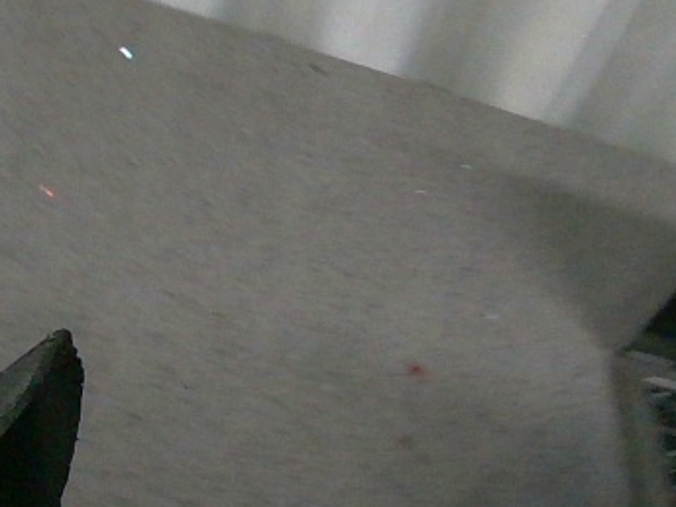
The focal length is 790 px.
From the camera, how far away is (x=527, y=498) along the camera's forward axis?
374 mm

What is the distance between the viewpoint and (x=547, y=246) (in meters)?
0.522

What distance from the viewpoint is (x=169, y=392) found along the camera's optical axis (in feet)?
1.152

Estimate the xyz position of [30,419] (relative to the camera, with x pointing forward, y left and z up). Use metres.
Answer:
(0.083, 0.032, -0.017)

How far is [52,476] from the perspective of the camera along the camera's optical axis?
3.62 inches

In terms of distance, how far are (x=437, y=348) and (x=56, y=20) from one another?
339 millimetres

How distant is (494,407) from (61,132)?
283 mm

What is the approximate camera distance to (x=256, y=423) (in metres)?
0.355

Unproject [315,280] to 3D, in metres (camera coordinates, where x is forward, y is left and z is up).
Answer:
(0.429, 0.012, -0.014)

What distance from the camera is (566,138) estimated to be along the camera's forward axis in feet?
2.085

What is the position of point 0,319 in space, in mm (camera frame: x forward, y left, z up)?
(348, 149, -29)

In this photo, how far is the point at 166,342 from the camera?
36.9 centimetres

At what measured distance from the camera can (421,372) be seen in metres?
0.408

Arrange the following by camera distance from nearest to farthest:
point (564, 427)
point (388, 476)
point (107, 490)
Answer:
1. point (107, 490)
2. point (388, 476)
3. point (564, 427)

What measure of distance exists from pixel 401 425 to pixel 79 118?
257 millimetres

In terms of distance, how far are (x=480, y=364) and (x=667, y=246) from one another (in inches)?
8.96

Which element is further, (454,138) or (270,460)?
(454,138)

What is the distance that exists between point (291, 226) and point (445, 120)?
0.646ft

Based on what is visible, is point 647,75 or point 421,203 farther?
point 647,75

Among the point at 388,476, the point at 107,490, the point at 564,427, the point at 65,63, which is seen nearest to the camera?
the point at 107,490

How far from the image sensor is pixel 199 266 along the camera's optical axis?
40.9 centimetres

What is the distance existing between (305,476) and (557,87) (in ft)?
1.227
